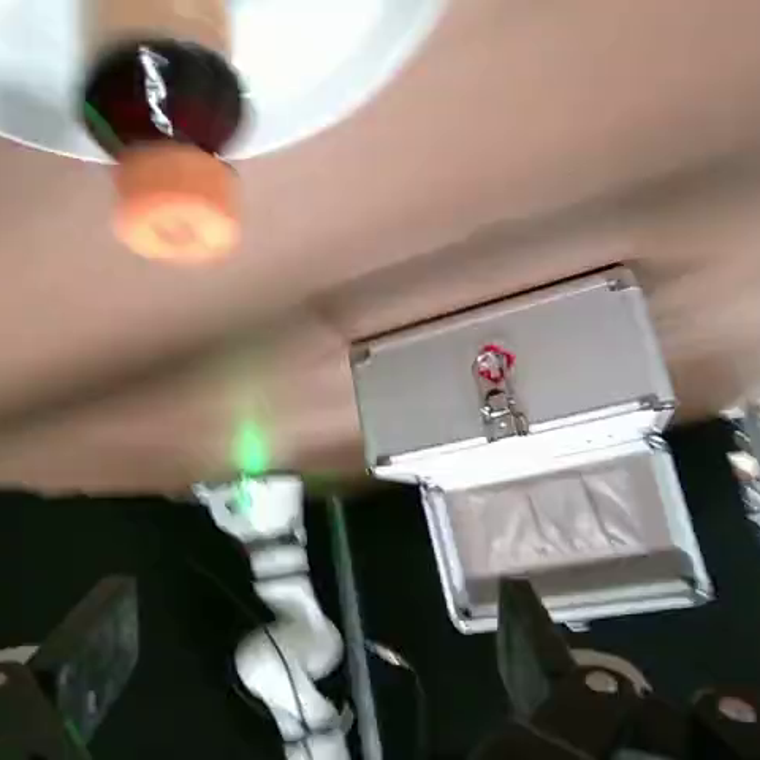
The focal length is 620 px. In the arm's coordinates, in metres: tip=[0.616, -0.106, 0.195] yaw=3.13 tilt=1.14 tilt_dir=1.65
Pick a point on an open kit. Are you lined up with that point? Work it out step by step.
Open kit: pixel (539, 425)
Spot straight below the gripper: (228, 28)
Error right in the picture ≈ 0.167 m
Error up in the picture ≈ -0.305 m
Picture right, in the arm's axes = (cos(yaw), sin(yaw)) = (cos(3.13), sin(3.13)) = (-1.000, 0.012)
Picture up, in the arm's axes = (-sin(yaw), cos(yaw)) = (-0.012, -1.000)
Move = error right × picture right + error up × picture up = 0.167 × (-1.000, 0.012) + (-0.305) × (-0.012, -1.000) = (-0.163, 0.307) m
Goal = tip + move = (0.616, -0.106) + (-0.163, 0.307) = (0.453, 0.201) m
Length of the move = √((-0.163)² + 0.307²) = 0.348 m
Lined up (within 0.02 m)? 0.348 ≥ 0.02, so no
